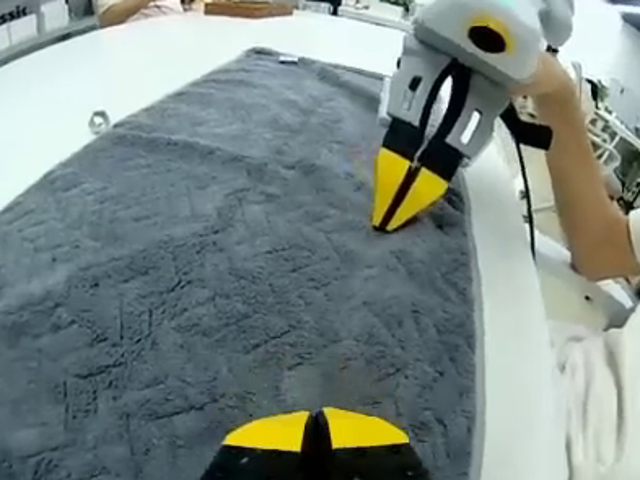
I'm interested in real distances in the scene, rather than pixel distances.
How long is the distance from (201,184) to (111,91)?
0.904ft

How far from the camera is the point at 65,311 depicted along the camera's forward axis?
132 millimetres

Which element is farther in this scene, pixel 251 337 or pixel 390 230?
pixel 390 230

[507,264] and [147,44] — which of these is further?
[147,44]

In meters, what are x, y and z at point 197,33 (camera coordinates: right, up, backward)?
(-0.301, 0.526, -0.715)

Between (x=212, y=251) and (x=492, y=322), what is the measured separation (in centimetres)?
16.6

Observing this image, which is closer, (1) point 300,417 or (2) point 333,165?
(1) point 300,417

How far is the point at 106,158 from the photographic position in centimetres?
23.3

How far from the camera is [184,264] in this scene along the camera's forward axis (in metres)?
0.17

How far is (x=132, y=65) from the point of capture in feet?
1.49

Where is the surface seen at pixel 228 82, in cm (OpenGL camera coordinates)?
(-11.4, 20.2, -39.5)

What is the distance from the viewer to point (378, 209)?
0.21 m

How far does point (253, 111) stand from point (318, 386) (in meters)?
0.28

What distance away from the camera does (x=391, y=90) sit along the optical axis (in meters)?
0.20

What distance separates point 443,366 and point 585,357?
240 millimetres

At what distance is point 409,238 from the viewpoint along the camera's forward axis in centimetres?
21.7

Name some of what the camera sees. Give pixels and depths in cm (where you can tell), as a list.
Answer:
- small metal ring [98,122]
- grey towel [175,244]: 17.8 cm

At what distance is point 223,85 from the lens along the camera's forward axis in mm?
386
